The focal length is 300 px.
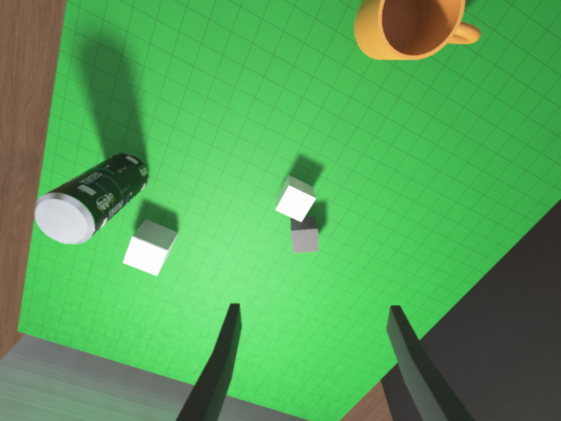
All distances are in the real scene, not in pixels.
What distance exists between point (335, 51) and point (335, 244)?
248mm

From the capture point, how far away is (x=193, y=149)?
37.8cm

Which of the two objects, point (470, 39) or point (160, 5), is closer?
point (470, 39)

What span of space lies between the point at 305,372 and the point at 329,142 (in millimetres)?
429

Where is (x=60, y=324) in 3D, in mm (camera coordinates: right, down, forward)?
(-372, 194, 514)

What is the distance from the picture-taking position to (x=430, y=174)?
39.0 centimetres

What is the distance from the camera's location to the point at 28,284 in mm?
476

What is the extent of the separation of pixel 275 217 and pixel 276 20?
0.759 feet

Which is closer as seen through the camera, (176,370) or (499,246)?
(499,246)

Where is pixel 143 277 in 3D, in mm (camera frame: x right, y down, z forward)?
(-212, 103, 468)

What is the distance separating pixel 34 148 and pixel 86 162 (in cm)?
99.7

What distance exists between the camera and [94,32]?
32.2 centimetres

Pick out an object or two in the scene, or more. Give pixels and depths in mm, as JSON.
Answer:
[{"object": "cube", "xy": [294, 198], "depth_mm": 367}, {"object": "block", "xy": [150, 247], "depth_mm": 388}, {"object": "can", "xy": [90, 199], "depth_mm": 279}, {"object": "mug", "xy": [410, 27], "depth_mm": 315}]

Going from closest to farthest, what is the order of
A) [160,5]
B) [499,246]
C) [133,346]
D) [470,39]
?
1. [470,39]
2. [160,5]
3. [499,246]
4. [133,346]

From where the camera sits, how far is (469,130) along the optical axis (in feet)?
1.198

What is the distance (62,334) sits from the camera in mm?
525

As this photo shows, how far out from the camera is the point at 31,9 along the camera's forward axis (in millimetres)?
924

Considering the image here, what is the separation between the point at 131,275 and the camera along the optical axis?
0.467 metres
